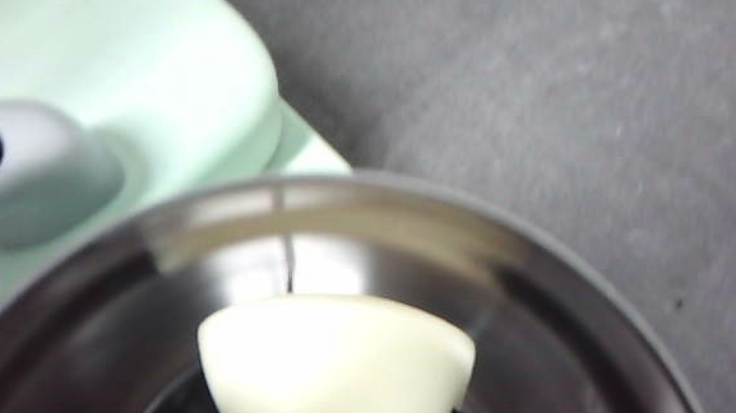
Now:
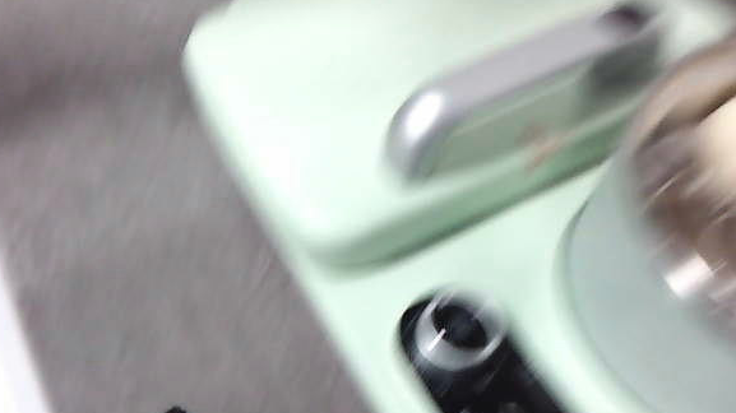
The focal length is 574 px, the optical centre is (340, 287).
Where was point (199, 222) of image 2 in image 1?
out of view
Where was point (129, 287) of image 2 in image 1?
out of view
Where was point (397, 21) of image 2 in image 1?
out of view
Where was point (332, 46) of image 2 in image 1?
out of view
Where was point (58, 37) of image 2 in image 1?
out of view
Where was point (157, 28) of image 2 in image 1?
out of view
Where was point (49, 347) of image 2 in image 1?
out of view
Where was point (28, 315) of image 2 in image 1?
out of view
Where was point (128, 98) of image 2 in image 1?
out of view
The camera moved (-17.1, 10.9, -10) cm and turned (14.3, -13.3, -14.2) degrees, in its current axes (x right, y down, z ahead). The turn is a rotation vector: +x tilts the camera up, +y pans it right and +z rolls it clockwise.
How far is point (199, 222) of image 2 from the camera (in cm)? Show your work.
In image 1: out of view, so can't triangulate
Depth ~ 34.7 cm
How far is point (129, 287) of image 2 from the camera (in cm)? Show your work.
In image 1: out of view, so can't triangulate
Depth ~ 33.0 cm
